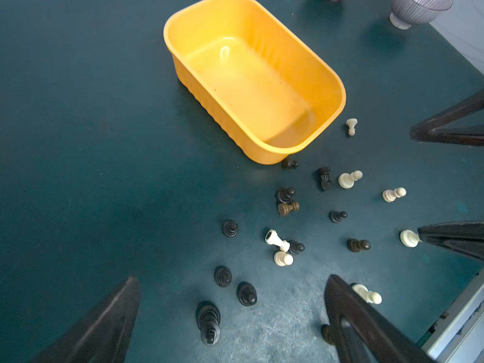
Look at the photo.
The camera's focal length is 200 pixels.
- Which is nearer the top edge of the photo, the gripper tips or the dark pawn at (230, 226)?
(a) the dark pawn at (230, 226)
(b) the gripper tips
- a
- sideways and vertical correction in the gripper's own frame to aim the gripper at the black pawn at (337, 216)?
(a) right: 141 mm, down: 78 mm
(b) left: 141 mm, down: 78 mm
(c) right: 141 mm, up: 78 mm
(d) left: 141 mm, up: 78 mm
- a
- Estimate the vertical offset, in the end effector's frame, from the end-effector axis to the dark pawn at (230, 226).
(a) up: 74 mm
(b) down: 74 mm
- b
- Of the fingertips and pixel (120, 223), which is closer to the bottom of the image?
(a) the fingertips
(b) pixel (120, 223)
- a
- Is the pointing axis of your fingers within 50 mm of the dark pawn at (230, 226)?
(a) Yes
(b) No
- b
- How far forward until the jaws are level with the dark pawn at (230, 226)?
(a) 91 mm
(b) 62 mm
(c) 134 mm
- c
